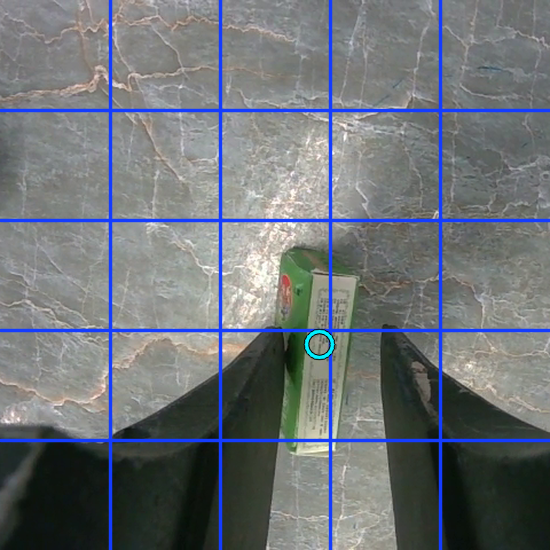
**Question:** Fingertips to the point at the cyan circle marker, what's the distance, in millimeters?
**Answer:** 5 mm

